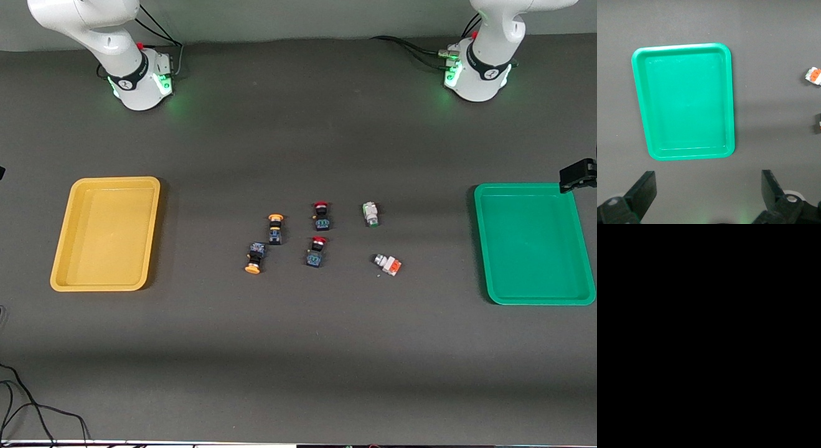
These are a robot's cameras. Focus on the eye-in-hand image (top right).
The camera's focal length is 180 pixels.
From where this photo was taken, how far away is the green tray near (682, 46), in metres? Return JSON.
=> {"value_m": 0.482}
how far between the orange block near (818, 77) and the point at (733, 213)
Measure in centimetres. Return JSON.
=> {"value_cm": 53.6}
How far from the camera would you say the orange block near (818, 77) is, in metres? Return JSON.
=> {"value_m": 0.470}
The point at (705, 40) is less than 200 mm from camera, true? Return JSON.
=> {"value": false}
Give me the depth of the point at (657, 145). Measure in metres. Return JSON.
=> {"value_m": 0.572}
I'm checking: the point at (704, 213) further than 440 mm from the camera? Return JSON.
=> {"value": true}
